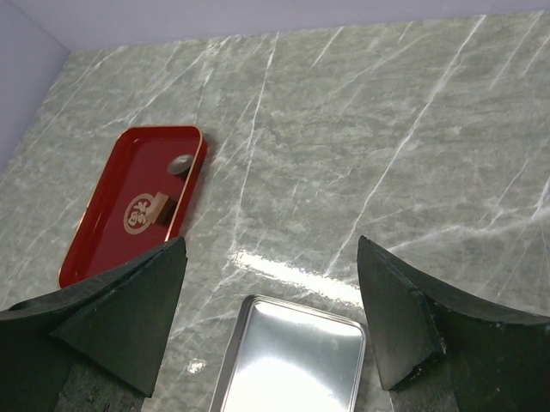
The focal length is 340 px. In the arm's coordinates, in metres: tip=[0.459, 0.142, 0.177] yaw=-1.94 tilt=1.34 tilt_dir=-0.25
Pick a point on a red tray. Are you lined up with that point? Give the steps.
Red tray: pixel (115, 233)
Going straight down, the gripper lands at: (360, 301)
Error right in the image ≈ -0.314 m
Error up in the image ≈ 0.104 m
Image right, in the arm's axes = (cos(yaw), sin(yaw)) = (cos(-1.94), sin(-1.94)) = (-0.361, -0.933)
Image up, in the arm's axes = (-sin(yaw), cos(yaw)) = (0.933, -0.361)
Move = error right × image right + error up × image up = -0.314 × (-0.361, -0.933) + 0.104 × (0.933, -0.361) = (0.210, 0.255) m
Target = tip + move = (0.459, 0.142) + (0.210, 0.255) = (0.669, 0.397) m
Distance to move = √(0.210² + 0.255²) = 0.330 m
Lined up (within 0.02 m)? 0.330 ≥ 0.02, so no
